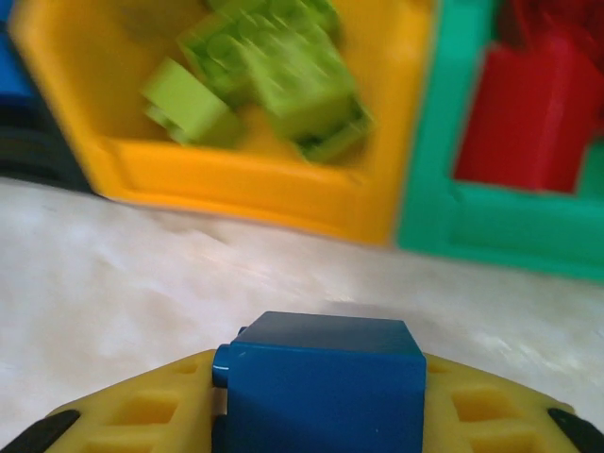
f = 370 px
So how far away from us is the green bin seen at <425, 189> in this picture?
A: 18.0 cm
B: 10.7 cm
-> B
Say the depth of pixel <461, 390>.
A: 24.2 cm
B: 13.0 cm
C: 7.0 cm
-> C
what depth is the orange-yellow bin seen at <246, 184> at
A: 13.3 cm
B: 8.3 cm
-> A
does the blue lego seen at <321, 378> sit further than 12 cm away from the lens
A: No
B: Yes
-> A
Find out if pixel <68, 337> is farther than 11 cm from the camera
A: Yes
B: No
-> A
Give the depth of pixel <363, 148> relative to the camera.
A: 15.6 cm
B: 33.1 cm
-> A
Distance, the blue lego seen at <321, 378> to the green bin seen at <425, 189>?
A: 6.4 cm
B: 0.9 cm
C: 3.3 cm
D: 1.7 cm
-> A
